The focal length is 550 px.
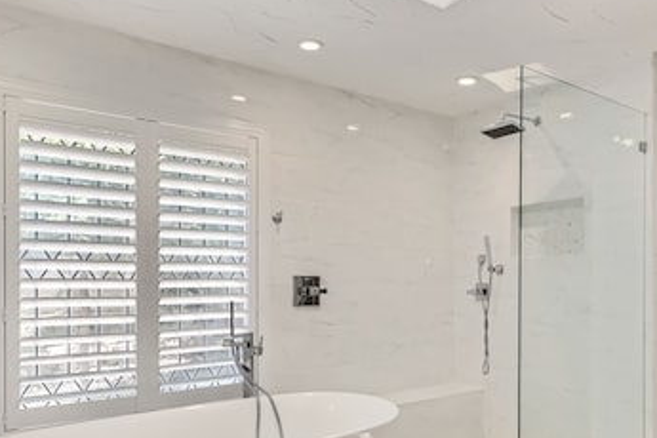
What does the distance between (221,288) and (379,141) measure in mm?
1467

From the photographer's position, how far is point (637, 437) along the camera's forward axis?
266 cm

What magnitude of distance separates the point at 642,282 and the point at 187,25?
2634mm

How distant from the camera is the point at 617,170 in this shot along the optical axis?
2.80 m

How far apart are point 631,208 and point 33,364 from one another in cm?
302

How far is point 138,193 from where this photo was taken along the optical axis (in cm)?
292

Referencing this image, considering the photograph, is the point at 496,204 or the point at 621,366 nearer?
the point at 621,366

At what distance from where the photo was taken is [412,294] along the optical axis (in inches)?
150

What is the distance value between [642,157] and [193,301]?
2.51 meters

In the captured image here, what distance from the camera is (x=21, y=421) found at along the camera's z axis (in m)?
2.58

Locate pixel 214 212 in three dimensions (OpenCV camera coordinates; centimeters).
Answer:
(-60, -2, 312)

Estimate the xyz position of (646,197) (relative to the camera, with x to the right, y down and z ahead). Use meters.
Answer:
(1.71, -0.12, 2.79)

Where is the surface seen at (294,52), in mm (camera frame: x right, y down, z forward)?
(-156, -860, 3091)

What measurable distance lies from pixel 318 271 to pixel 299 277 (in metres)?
0.14

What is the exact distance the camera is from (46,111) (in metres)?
2.79

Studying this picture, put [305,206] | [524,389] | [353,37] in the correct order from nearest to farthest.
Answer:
[524,389]
[353,37]
[305,206]

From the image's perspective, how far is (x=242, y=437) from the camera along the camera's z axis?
110 inches

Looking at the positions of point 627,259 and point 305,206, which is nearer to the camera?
point 627,259

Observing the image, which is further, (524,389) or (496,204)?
(496,204)

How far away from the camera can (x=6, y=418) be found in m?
2.55

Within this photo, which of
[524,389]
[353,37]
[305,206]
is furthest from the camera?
[305,206]

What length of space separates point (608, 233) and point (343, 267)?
1.60m

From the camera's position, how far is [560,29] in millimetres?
2635
